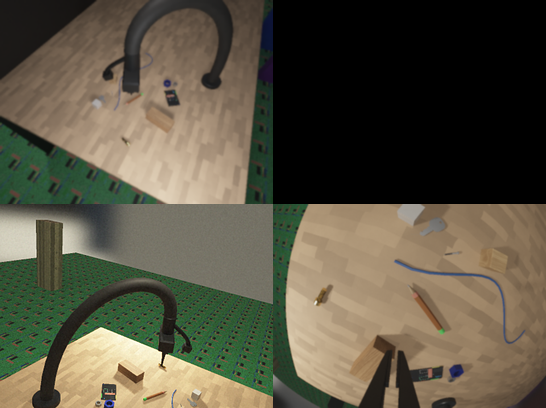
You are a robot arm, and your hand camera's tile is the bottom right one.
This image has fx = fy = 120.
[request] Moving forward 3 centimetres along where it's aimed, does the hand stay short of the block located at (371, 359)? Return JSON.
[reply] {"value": true}
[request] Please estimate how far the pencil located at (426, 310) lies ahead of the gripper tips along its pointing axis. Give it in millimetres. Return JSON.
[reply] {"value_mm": 101}
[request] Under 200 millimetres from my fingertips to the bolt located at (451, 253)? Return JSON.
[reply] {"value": true}
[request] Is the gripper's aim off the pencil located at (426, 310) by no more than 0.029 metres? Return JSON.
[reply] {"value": false}
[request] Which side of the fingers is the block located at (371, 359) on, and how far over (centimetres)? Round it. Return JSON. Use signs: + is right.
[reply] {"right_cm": -5}
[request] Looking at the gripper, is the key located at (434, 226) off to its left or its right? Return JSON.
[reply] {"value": "right"}
